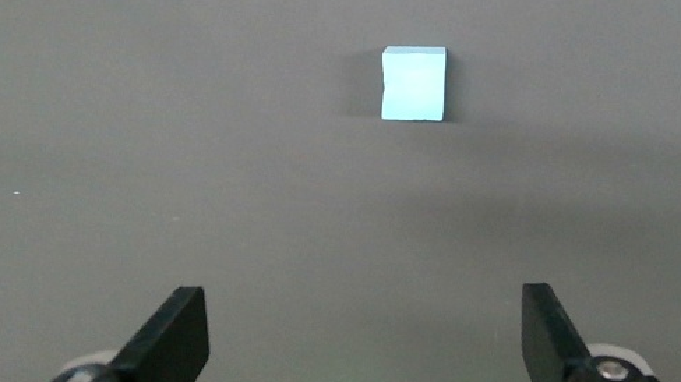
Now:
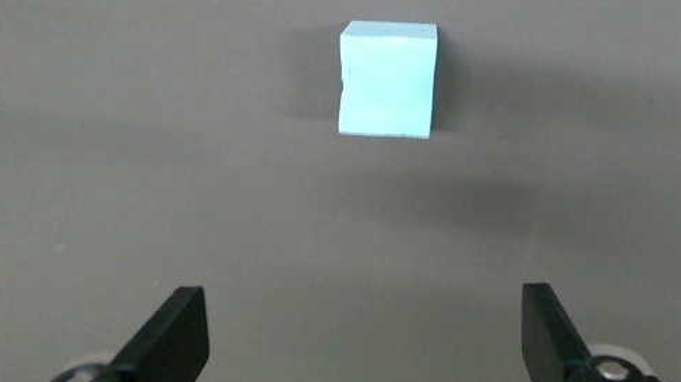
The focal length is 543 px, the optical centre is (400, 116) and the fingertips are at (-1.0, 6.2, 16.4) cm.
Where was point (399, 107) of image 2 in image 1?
[421, 101]
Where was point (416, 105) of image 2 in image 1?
[433, 99]
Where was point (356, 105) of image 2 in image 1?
[392, 100]
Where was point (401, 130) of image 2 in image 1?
[422, 117]
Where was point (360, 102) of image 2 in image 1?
[395, 98]
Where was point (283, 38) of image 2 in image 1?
[340, 60]
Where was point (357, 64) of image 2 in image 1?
[394, 72]
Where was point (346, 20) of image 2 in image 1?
[384, 45]
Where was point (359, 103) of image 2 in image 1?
[394, 99]
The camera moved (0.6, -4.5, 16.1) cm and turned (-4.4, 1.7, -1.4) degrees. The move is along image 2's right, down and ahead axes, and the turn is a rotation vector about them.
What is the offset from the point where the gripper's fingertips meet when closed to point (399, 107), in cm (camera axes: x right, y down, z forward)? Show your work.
Match in image 1: (421, 101)
Lens distortion: small
Without the rotation = (421, 101) rotated by (4.4, -1.7, 1.4) degrees = (406, 59)
Disparity in y = 59 - 107 = -48 px
Pixels from centre = 59 - 116 = -57 px
Depth = (focal length * move down - pixels from centre * move ahead) / disparity = (543 * (-4.5) - (-57) * 16.1) / (-48) = (-2443.5 - (-917.7)) / (-48) = -1525.8 / (-48) = 31.8 cm
Right of the camera = (x - centre x) * depth / focal length = (399 - 400) * 31.8 / 543 = -0.1 cm
Down from the camera = (y - centre y) * depth / focal length = (107 - 116) * 31.8 / 543 = -0.5 cm
Offset = (right, down, depth) - fingertips = (-0.1, -0.5, 31.8) - (-1.0, 6.2, 16.4) = (0.9, -6.7, 15.4) cm
Between the fingers? no
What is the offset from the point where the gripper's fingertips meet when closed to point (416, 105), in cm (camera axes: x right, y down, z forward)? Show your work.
Match in image 1: (433, 99)
Lens distortion: small
Without the rotation = (433, 99) rotated by (4.4, -1.7, 1.4) degrees = (418, 58)
Disparity in y = 58 - 105 = -47 px
Pixels from centre = 58 - 116 = -58 px
Depth = (focal length * move down - pixels from centre * move ahead) / disparity = (543 * (-4.5) - (-58) * 16.1) / (-47) = (-2443.5 - (-933.8)) / (-47) = -1509.7 / (-47) = 32.1 cm
Right of the camera = (x - centre x) * depth / focal length = (416 - 400) * 32.1 / 543 = 0.9 cm
Down from the camera = (y - centre y) * depth / focal length = (105 - 116) * 32.1 / 543 = -0.7 cm
Offset = (right, down, depth) - fingertips = (0.9, -0.7, 32.1) - (-1.0, 6.2, 16.4) = (1.9, -6.9, 15.7) cm
Between the fingers? no
